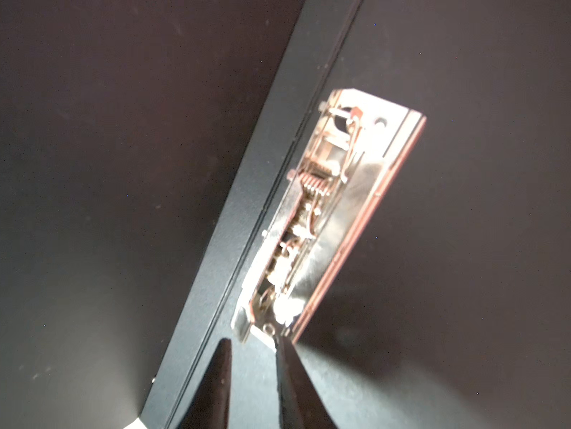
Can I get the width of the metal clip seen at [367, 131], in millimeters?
My estimate is 31 mm.
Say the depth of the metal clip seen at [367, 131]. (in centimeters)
8.2 cm from the camera.
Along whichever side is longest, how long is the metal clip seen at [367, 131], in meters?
0.107 m, roughly.
